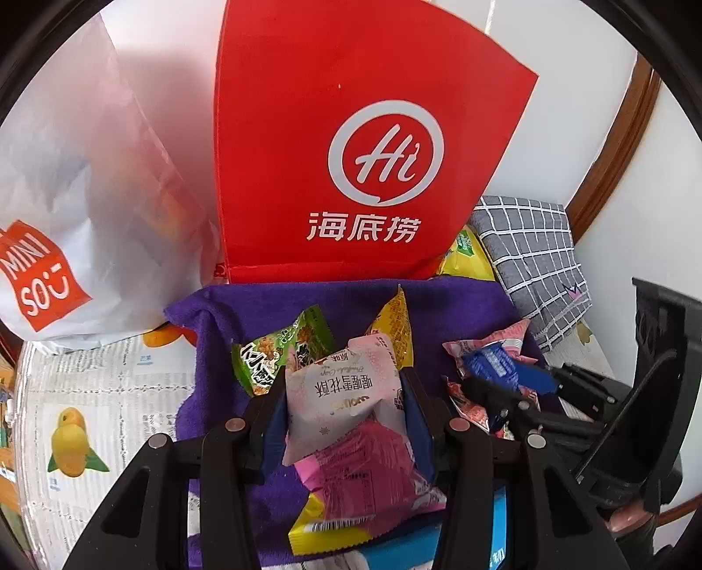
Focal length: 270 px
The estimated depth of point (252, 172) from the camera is six inches.
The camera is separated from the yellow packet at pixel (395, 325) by eight inches.
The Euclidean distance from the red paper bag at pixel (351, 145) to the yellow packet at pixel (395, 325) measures five inches.
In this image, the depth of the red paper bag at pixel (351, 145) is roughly six inches.
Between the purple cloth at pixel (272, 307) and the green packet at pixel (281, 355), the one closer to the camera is the green packet.
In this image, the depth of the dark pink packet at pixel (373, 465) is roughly five inches.
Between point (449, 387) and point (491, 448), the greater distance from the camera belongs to point (449, 387).
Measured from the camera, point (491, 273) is twelve inches away.
